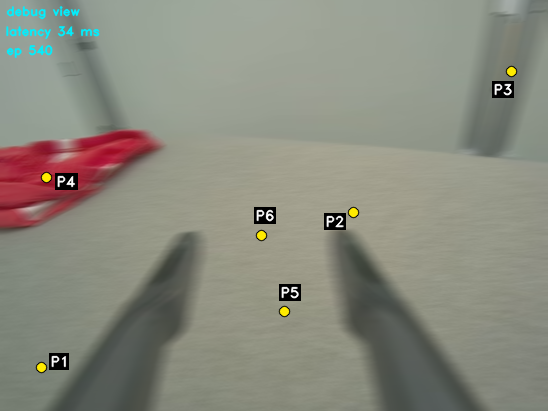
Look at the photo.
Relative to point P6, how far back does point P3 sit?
27.7cm
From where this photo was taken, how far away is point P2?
30.0cm
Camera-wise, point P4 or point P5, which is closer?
point P5
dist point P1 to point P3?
73.6cm
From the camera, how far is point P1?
21.6cm
